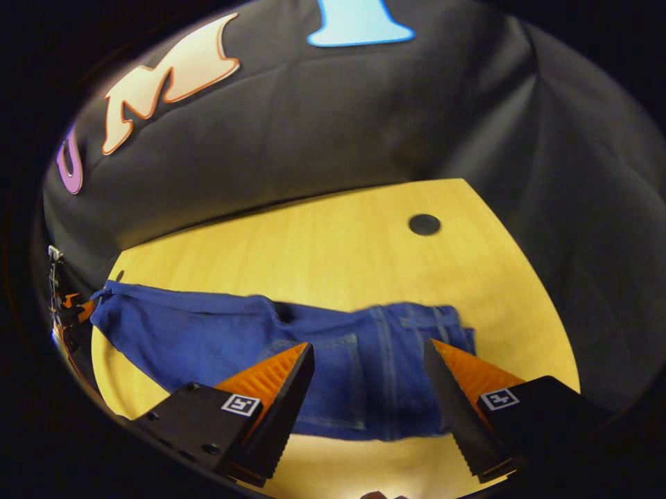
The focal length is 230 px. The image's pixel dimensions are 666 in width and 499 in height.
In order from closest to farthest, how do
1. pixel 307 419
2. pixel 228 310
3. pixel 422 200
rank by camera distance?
pixel 307 419 → pixel 228 310 → pixel 422 200

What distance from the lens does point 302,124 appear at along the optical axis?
1.051ft

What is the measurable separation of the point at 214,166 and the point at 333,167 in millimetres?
238

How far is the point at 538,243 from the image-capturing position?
44.0 cm

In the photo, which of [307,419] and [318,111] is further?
[318,111]

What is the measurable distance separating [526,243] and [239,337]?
2.460ft

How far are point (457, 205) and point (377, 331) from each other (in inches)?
12.18

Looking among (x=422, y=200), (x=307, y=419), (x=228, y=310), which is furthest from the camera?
(x=422, y=200)

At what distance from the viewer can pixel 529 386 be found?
0.05m

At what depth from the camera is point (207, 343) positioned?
0.24 metres

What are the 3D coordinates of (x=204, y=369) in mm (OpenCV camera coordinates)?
(-180, 173, 217)

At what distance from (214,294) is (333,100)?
0.39 meters

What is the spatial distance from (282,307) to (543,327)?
0.35m

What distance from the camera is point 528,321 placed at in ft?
0.61

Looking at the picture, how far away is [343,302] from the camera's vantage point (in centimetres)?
27.6

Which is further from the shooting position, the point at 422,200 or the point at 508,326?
the point at 422,200

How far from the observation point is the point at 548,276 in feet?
1.34

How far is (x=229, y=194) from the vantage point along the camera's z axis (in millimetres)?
420

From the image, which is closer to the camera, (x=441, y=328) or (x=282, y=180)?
(x=441, y=328)

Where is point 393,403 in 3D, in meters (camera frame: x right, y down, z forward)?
(0.049, 0.164, 0.155)

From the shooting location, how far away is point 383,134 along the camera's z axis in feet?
1.14

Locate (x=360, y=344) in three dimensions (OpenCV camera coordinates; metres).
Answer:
(0.025, 0.110, 0.209)

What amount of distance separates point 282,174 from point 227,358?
357mm
